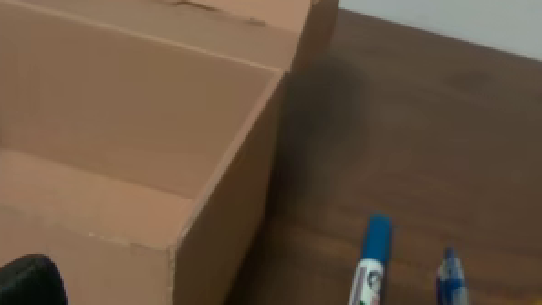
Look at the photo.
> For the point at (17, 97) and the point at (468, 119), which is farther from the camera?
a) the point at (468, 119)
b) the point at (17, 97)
a
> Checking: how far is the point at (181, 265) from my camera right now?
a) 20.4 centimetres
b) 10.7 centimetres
a
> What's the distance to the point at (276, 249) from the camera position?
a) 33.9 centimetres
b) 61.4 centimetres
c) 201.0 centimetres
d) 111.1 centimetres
a
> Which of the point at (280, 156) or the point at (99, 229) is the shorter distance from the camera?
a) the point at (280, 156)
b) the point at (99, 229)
b
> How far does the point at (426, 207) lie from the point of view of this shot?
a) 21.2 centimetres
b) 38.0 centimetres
b
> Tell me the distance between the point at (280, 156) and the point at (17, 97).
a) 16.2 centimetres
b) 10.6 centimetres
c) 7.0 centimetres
a
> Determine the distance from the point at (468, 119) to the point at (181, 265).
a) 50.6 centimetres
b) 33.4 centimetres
b
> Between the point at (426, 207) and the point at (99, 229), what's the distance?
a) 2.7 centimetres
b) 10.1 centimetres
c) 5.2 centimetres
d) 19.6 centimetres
d
